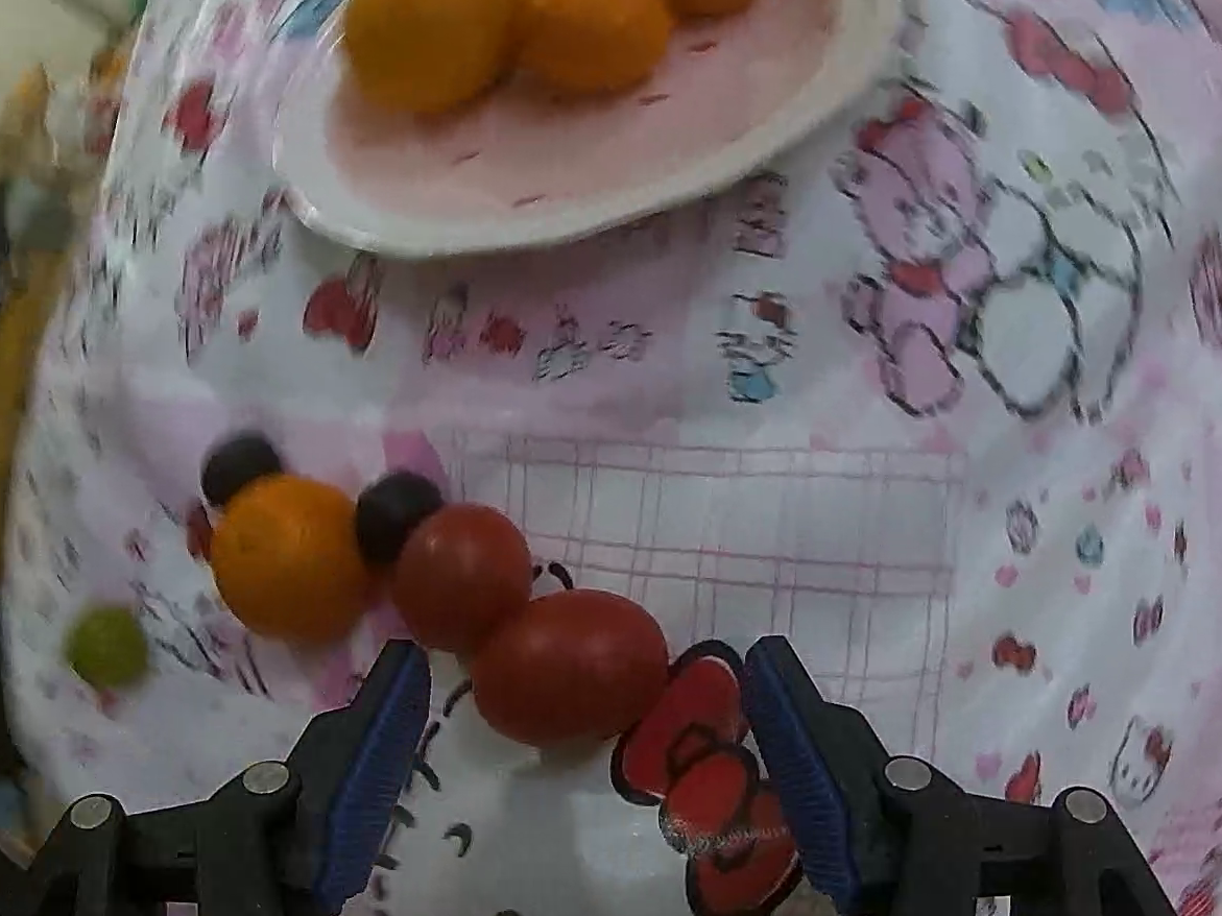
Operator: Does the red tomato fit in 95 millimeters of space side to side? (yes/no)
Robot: Yes.
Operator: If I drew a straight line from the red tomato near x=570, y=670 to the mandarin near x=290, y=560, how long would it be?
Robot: 71 millimeters.
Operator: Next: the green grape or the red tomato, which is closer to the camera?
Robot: The red tomato.
